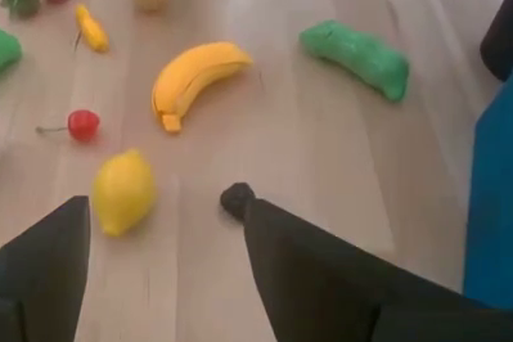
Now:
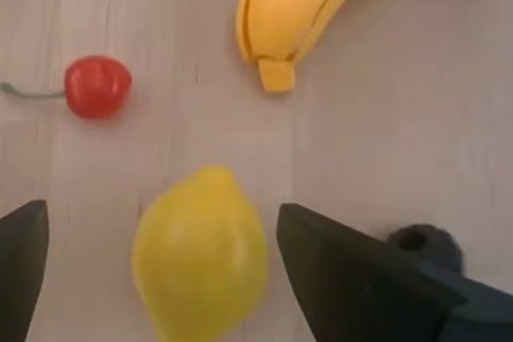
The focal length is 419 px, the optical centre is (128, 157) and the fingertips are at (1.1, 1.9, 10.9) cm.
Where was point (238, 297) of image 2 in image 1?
[138, 200]
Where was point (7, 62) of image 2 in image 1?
[40, 119]
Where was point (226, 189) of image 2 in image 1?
[136, 158]
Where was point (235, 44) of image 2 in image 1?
[154, 112]
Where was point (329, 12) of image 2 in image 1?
[192, 92]
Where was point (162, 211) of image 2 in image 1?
[106, 167]
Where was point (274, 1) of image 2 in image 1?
[164, 85]
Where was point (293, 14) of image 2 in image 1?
[173, 91]
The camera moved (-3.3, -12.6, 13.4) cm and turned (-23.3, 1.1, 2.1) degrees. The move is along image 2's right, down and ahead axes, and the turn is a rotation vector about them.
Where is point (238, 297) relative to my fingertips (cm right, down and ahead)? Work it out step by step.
In image 1: (138, 200)
Lens distortion: small
With the camera's turn undone = (138, 200) rotated by (23.3, -1.1, -2.1) degrees = (128, 25)
Shift in y = 25 − 297 = -272 px
Pixels from centre = 25 − 157 = -132 px
Depth = (focal length × move down − pixels from centre × move ahead) ÷ shift = (419 × (-12.6) − (-132) × 13.4) ÷ (-272) = (-5279.4 − (-1768.8)) ÷ (-272) = -3510.6 ÷ (-272) = 12.9 cm
Right of the camera = (x − centre x) × depth ÷ focal length = (238 − 128) × 12.9 ÷ 419 = 3.4 cm
Down from the camera = (y − centre y) × depth ÷ focal length = (297 − 157) × 12.9 ÷ 419 = 4.3 cm
Offset = (right, down, depth) − fingertips = (3.4, 4.3, 12.9) − (1.1, 1.9, 10.9) = (2.3, 2.4, 2.0) cm
Would closing now pinch that exact spot? no
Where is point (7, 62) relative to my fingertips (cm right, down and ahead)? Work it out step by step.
In image 1: (40, 119)
Lens distortion: small
With the camera's turn undone = (40, 119) rotated by (23.3, -1.1, -2.1) degrees = (14, -67)
Shift in y = -67 − 62 = -129 px
Pixels from centre = -67 − 157 = -224 px
Depth = (focal length × move down − pixels from centre × move ahead) ÷ shift = (419 × (-12.6) − (-224) × 13.4) ÷ (-129) = (-5279.4 − (-3001.6)) ÷ (-129) = -2277.8 ÷ (-129) = 17.7 cm
Right of the camera = (x − centre x) × depth ÷ focal length = (7 − 128) × 17.7 ÷ 419 = -5.1 cm
Down from the camera = (y − centre y) × depth ÷ focal length = (62 − 157) × 17.7 ÷ 419 = -4.0 cm
Offset = (right, down, depth) − fingertips = (-5.1, -4.0, 17.7) − (1.1, 1.9, 10.9) = (-6.2, -5.9, 6.8) cm
Would closing now pinch that exact spot? no
